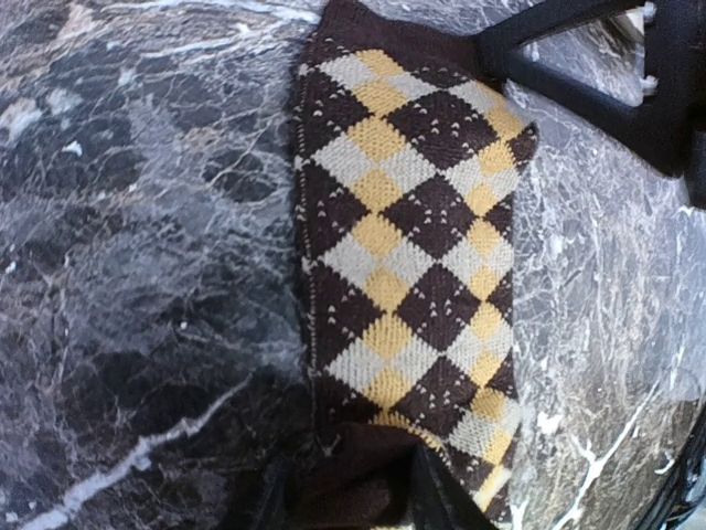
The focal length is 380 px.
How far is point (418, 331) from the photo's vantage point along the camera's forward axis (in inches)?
4.31

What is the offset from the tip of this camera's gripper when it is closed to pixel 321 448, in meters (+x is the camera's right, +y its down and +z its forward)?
(-0.009, -0.003, 0.006)

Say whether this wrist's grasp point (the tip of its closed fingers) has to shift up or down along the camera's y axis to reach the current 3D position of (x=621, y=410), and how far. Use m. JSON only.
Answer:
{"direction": "down", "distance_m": 0.031}

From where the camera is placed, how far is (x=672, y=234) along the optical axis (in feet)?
0.735

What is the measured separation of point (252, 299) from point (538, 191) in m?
0.127

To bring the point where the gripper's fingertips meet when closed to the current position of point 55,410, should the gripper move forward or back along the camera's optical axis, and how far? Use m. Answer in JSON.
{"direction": "back", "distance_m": 0.020}

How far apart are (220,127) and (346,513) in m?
0.115

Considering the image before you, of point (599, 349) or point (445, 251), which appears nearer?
point (445, 251)

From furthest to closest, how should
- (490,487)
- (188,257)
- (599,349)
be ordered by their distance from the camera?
(599,349) > (490,487) > (188,257)

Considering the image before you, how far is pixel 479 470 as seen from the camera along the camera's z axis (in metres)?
0.109

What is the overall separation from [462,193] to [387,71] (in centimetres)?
4.7

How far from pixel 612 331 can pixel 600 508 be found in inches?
4.53

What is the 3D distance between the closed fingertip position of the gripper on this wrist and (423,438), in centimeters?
2.5

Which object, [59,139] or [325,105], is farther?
[325,105]

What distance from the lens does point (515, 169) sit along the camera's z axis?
13.1cm

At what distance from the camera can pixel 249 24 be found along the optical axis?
0.102 m

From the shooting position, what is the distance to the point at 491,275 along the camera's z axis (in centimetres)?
12.4

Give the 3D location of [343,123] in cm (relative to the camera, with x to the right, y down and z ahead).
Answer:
(0.0, -4.2, 10.6)

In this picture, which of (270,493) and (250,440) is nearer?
(270,493)

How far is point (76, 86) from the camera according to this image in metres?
0.080

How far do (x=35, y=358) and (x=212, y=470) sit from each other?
5.5 cm

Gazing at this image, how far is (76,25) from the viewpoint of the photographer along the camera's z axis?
79 millimetres

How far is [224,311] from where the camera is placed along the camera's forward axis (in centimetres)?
9.4

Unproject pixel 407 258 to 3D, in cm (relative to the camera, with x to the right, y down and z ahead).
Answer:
(1.9, -0.2, 11.0)

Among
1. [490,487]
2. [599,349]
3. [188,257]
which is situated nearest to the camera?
[188,257]

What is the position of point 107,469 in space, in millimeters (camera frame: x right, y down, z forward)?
(-62, 53, 76)
